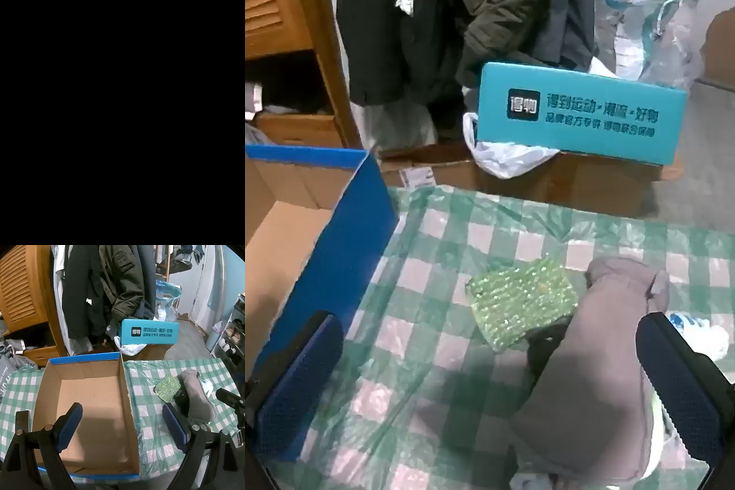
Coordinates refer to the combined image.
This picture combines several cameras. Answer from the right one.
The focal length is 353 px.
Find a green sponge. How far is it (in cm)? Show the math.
Position in the image: (523, 304)
Edges: (505, 266), (536, 327)
Apparent span = √((536 − 505)² + (327 − 266)²) = 68 px
Actual span ≈ 7.2 cm
Depth = focal length × actual span / apparent span = 353 × 7.2 / 68 = 37.4 cm
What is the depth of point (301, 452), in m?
0.24
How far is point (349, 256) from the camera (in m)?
0.32
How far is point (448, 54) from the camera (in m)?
0.61
